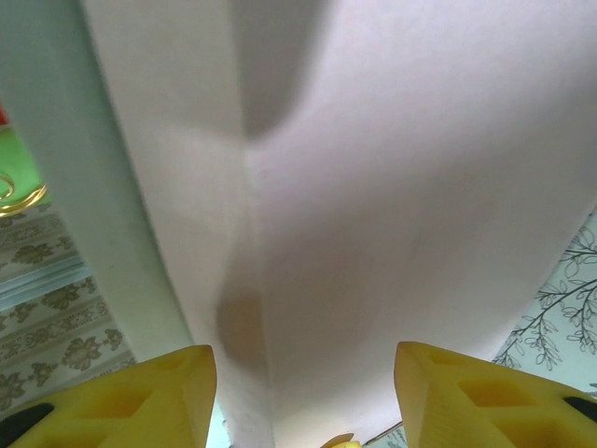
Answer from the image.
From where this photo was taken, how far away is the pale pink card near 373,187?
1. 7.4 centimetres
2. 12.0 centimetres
1. 7.4 centimetres
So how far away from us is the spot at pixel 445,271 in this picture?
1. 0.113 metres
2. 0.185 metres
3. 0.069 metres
1. 0.113 metres
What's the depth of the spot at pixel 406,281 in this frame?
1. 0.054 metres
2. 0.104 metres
2. 0.104 metres
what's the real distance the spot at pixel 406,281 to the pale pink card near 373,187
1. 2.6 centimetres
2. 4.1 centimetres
2. 4.1 centimetres
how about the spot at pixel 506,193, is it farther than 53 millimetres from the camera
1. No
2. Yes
2. Yes
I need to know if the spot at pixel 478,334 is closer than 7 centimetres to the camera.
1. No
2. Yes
1. No
